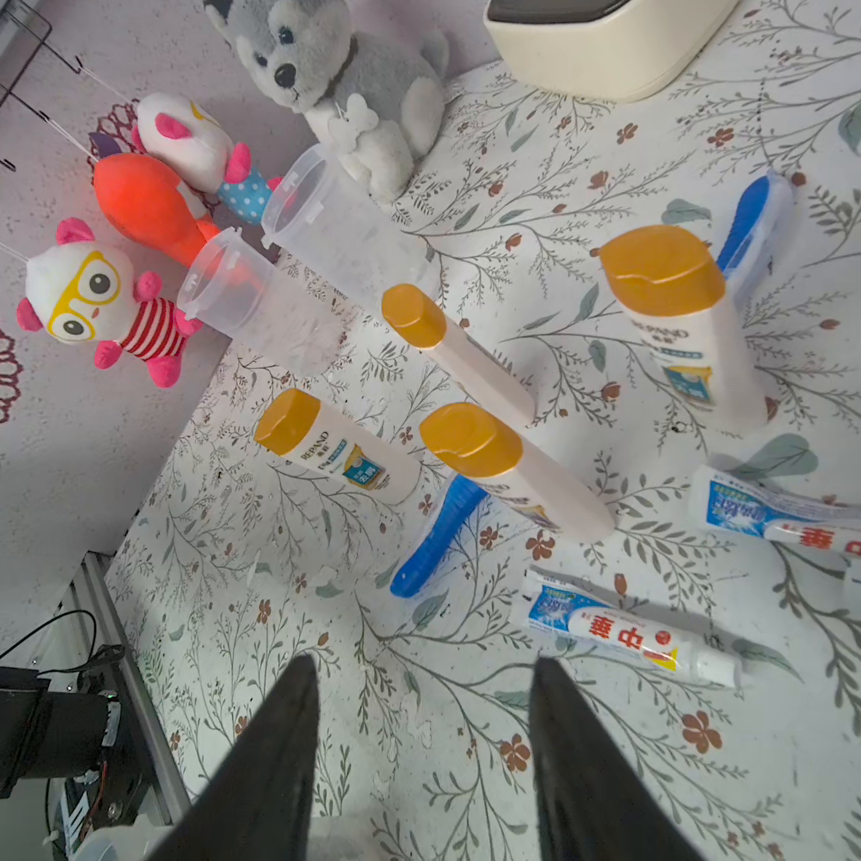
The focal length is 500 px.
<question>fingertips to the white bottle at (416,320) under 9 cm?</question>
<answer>no</answer>
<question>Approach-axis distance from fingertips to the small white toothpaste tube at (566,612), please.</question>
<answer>about 11.8 cm</answer>
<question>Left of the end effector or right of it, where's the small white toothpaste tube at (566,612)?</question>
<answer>right</answer>
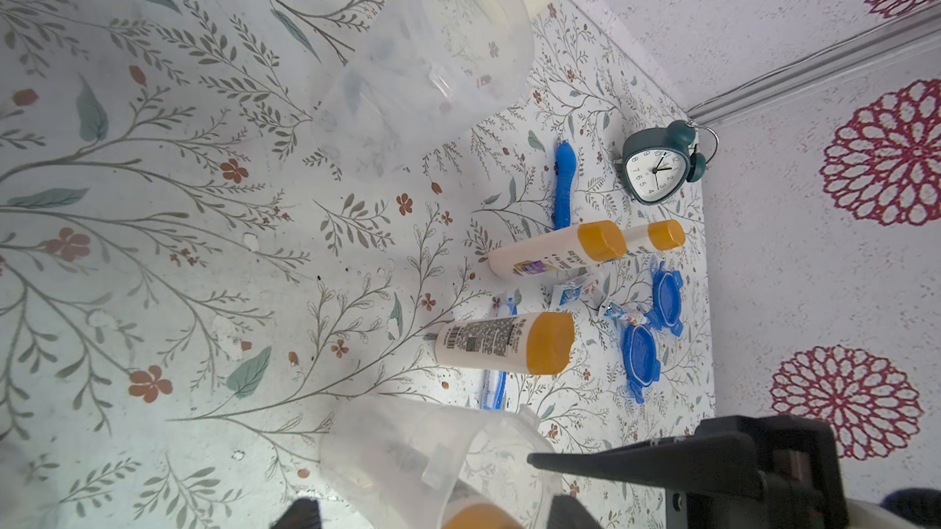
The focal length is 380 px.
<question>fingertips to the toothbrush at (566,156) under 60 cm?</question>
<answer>yes</answer>
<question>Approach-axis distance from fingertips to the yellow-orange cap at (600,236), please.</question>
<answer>about 21.1 cm</answer>
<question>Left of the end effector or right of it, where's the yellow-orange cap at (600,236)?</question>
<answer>right</answer>
